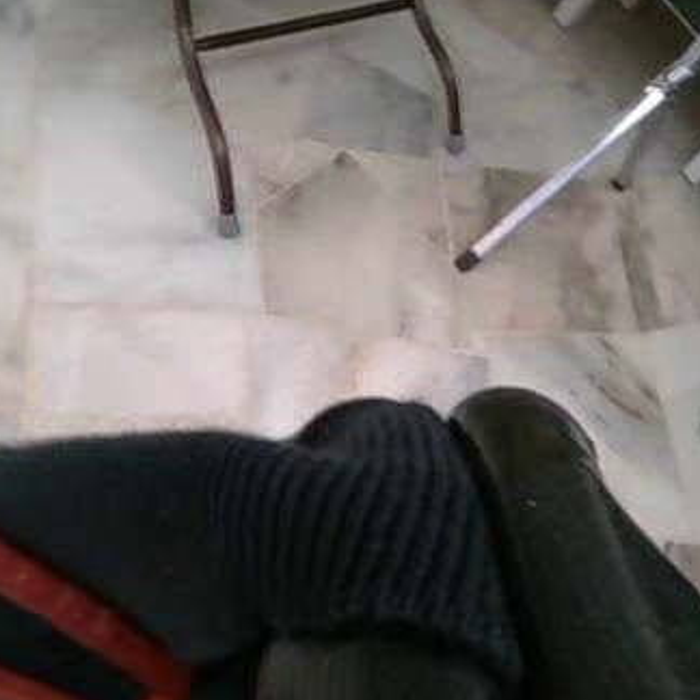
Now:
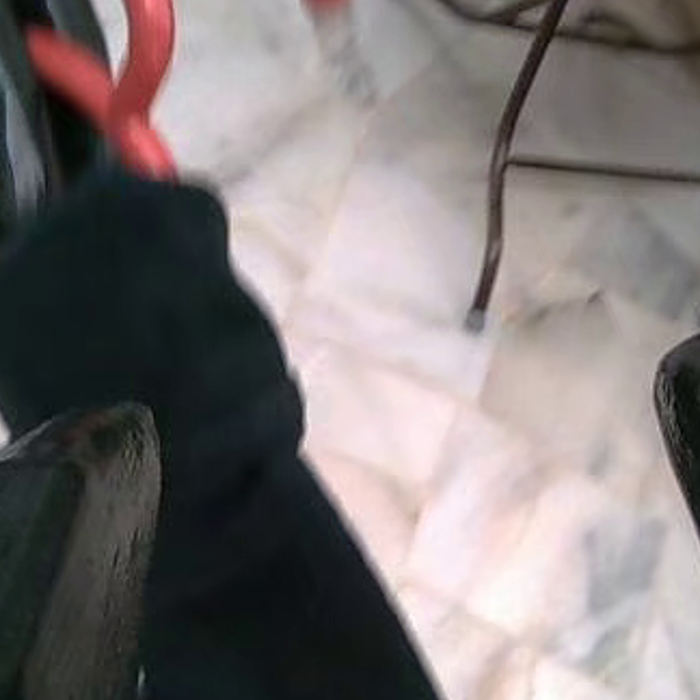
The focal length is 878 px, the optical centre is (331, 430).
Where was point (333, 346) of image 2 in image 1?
[90, 307]
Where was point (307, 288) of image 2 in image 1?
[39, 253]
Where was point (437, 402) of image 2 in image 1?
[222, 324]
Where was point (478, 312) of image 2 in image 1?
[228, 215]
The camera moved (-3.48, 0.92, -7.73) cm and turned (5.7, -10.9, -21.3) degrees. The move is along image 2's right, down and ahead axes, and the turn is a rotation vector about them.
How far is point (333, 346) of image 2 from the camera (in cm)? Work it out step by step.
In image 1: (90, 307)
Lens distortion: small
With the camera's turn undone = (90, 307) rotated by (-5.7, 10.9, 21.3) degrees = (303, 350)
Disparity in x = 303 − 333 = -30 px
Pixels from centre = 303 − 331 = -28 px
Depth = (focal length × move right − pixels from centre × move ahead) ÷ disparity = (878 × (-3.48) − (-28) × (-7.73)) ÷ (-30) = (-3055.44 − 216.44) ÷ (-30) = -3271.88 ÷ (-30) = 109.1 cm
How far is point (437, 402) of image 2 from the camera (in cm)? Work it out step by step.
In image 1: (222, 324)
Lens distortion: small
With the camera's turn undone = (222, 324) rotated by (-5.7, 10.9, 21.3) degrees = (416, 409)
Disparity in x = 416 − 437 = -21 px
Pixels from centre = 416 − 331 = 85 px
Depth = (focal length × move right − pixels from centre × move ahead) ÷ disparity = (878 × (-3.48) − 85 × (-7.73)) ÷ (-21) = (-3055.44 − (-657.05)) ÷ (-21) = -2398.39 ÷ (-21) = 114.2 cm
